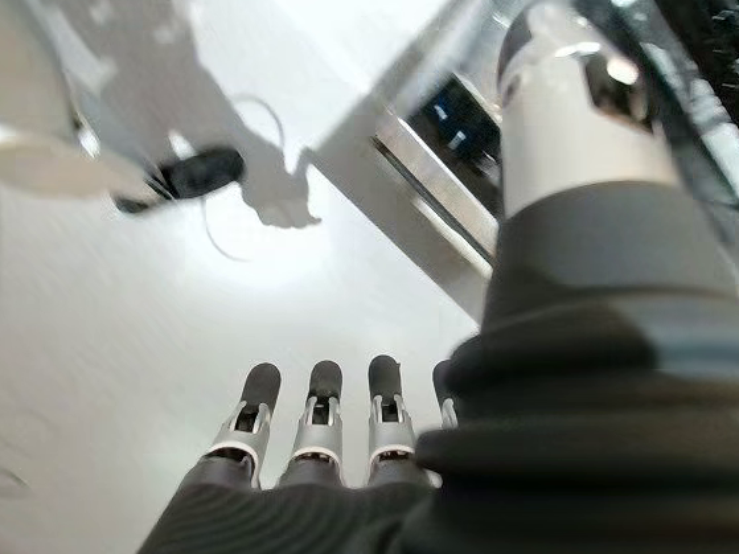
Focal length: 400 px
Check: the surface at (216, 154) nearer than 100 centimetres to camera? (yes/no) Yes.
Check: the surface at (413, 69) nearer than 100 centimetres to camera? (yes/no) Yes.
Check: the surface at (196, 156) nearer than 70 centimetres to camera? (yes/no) Yes.
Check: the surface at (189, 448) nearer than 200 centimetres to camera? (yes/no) Yes.
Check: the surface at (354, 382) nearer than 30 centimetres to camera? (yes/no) No.
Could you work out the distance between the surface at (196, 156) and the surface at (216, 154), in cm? 2.7
